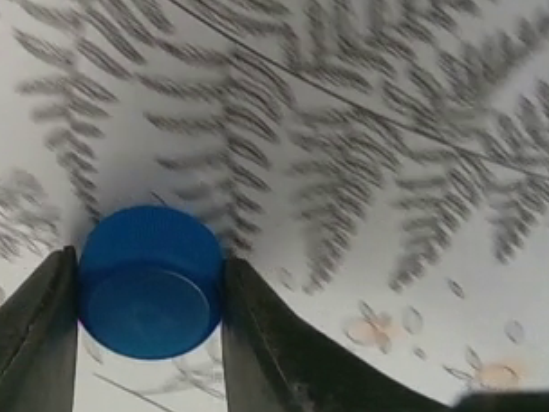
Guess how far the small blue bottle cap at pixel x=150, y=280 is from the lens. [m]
Approx. 0.134 metres
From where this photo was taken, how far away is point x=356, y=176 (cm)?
Approx. 14.1 centimetres
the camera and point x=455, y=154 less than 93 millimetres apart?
No
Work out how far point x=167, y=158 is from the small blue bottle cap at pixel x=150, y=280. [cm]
Approx. 2.4 centimetres
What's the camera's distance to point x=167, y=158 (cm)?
Approx. 13.7 centimetres
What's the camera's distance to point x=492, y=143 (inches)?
Approx. 5.4 inches
